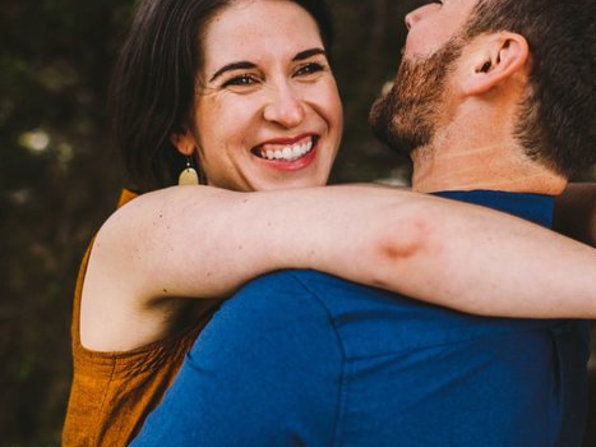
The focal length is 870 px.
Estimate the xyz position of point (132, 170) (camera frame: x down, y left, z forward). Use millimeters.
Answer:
(-149, 463, 2434)

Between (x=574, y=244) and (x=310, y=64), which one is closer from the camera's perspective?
(x=574, y=244)

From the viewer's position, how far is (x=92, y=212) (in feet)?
14.1

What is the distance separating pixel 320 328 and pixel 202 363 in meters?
0.21

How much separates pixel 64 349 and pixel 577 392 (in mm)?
2718

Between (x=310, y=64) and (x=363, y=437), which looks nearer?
(x=363, y=437)

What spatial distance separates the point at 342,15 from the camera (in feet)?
15.9

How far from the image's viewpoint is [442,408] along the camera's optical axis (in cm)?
150

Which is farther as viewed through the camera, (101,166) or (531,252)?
(101,166)

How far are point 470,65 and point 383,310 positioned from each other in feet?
2.06

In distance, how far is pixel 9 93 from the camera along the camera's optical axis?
4793 mm

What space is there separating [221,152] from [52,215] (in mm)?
2559

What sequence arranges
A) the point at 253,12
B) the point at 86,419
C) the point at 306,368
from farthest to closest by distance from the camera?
the point at 253,12 → the point at 86,419 → the point at 306,368

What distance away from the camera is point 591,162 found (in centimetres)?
188

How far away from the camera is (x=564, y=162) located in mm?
1800

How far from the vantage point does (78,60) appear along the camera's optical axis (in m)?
4.68

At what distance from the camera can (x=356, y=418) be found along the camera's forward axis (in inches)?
57.4

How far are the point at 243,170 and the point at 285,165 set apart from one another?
0.36 ft

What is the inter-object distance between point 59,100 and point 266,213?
3.80 metres

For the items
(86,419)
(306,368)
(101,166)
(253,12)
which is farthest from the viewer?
(101,166)

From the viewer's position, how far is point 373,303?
1.47 m

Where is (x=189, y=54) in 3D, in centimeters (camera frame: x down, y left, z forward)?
(-44, 28, 224)

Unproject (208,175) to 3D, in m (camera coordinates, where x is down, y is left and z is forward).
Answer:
(-0.13, 0.24, 2.38)
